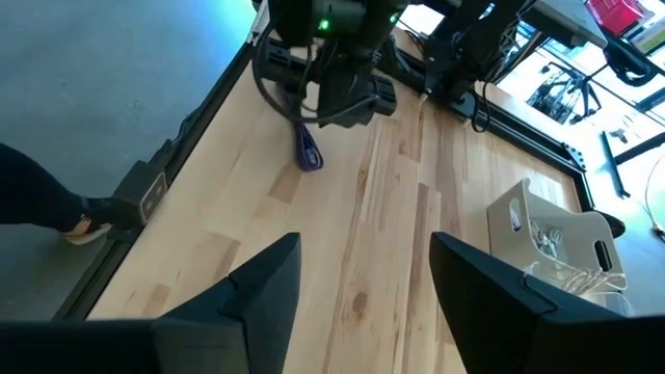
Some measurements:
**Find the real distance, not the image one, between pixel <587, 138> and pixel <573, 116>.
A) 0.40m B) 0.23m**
B)

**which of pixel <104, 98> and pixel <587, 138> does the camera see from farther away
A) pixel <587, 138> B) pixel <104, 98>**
A)

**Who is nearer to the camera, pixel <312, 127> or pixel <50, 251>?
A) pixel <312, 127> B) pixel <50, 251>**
A)

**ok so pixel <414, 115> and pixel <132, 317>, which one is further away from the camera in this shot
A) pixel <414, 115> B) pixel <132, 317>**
A)

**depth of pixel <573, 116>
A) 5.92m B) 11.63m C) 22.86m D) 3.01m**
D)

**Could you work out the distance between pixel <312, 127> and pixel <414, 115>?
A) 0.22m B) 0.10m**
A)

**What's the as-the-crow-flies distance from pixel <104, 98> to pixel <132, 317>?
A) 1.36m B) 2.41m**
A)

